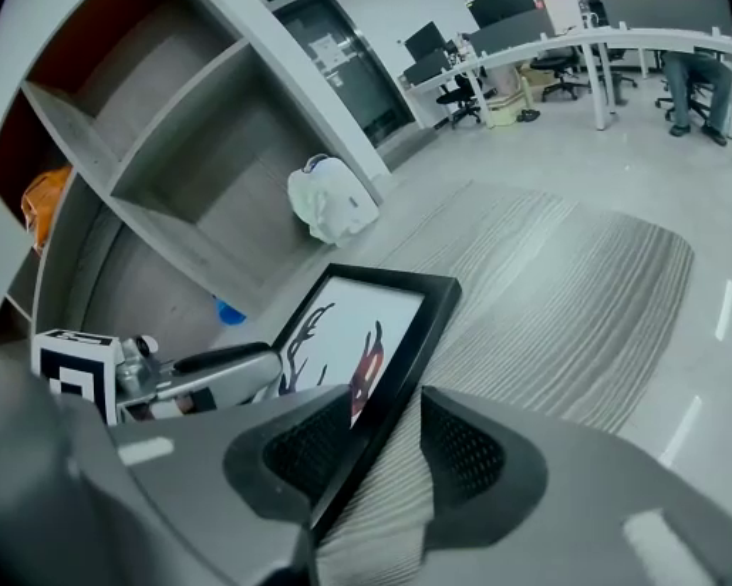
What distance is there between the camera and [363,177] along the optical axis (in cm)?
26.8

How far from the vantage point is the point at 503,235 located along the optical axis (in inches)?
5.27

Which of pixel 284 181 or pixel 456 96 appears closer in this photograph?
pixel 284 181

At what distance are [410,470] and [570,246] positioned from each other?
0.517 ft

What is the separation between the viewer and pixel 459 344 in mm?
113

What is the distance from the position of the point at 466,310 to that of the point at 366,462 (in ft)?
0.34

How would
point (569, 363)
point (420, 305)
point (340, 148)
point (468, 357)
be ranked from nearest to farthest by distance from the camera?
point (569, 363)
point (468, 357)
point (420, 305)
point (340, 148)

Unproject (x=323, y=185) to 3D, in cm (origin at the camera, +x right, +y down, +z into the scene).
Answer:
(-5.2, -12.5, 23.3)

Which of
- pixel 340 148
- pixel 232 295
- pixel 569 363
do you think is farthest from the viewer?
pixel 232 295

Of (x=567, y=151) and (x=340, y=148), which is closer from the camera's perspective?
(x=340, y=148)

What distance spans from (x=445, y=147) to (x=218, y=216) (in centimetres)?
263.8

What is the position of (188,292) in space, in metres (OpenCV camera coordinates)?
(-0.354, 0.002, 0.366)

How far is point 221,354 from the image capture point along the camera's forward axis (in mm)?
162

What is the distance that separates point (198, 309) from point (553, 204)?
0.57 metres

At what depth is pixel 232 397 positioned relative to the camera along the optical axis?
5.80 inches

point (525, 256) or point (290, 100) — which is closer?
point (525, 256)

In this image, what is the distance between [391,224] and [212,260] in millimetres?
285

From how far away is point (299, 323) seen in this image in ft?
0.69

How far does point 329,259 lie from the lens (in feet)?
0.91

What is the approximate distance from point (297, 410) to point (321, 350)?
0.325 ft

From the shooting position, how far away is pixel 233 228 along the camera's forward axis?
35.0 centimetres

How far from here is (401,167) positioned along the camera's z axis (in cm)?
247.1

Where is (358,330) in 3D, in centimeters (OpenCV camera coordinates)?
(-0.5, 2.7, 15.5)
